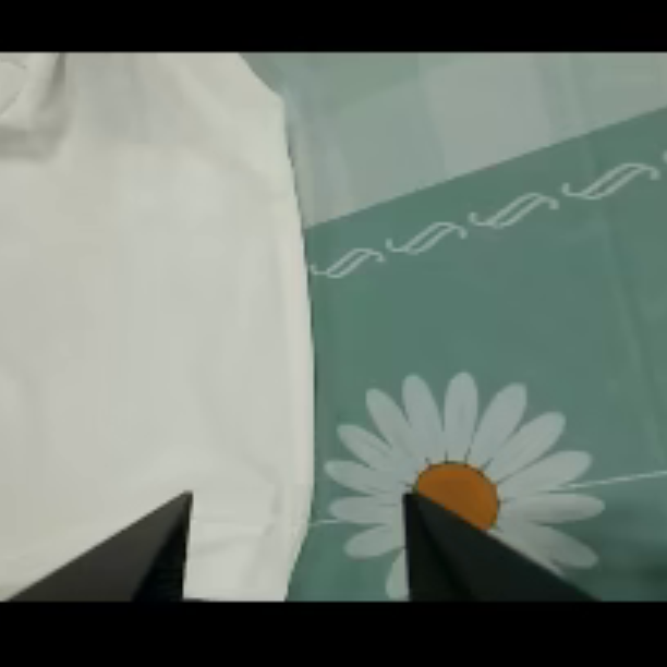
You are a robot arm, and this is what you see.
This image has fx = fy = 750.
Prompt: How distant is the point at column 138, row 263 from the point at column 439, row 534? Answer in meters. Format: JSON
Response: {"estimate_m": 0.231}

Prompt: Estimate the distance from the camera to the point at column 184, row 488. Answer in meters. Format: JSON
Response: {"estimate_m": 0.374}

Prompt: In this photo, does the point at column 475, row 171 lie less than 0.2 m from the point the shot was taken from? Format: JSON
Response: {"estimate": false}

